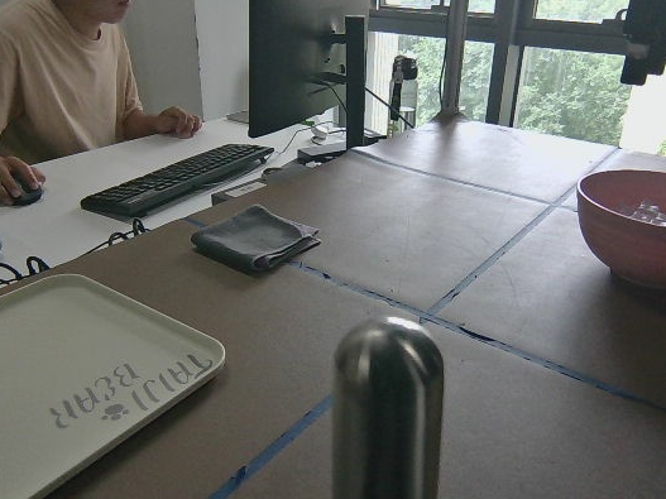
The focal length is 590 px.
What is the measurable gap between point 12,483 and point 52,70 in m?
1.253

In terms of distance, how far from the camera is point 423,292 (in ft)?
2.171

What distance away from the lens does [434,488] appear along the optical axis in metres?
0.123

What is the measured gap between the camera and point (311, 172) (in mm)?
1020

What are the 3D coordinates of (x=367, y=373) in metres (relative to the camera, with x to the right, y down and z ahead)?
(0.007, 0.025, 0.117)

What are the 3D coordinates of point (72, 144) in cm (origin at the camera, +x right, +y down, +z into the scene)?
(-66.1, -26.7, 149.8)

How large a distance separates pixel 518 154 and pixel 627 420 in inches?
28.89

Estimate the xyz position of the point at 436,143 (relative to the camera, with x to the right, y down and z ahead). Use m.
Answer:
(0.211, -0.216, 1.192)

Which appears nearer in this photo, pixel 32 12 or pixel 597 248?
pixel 597 248

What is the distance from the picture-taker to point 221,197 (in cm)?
100.8

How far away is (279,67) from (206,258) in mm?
527

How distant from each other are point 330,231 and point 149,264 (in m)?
0.240

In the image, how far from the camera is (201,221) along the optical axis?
82.8 centimetres

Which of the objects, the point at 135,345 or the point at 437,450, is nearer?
the point at 437,450

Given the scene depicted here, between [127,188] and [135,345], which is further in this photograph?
[127,188]

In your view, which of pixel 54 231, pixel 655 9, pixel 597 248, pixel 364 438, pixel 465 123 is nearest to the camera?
pixel 364 438

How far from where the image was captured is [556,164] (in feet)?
3.535

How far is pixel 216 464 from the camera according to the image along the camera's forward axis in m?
0.435

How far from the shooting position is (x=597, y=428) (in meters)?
0.473

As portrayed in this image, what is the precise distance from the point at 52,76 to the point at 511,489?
1419mm

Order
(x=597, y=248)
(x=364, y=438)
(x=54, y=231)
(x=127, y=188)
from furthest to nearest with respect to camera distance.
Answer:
1. (x=127, y=188)
2. (x=54, y=231)
3. (x=597, y=248)
4. (x=364, y=438)

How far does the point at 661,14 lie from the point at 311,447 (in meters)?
0.478

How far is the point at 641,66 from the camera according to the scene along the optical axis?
539mm
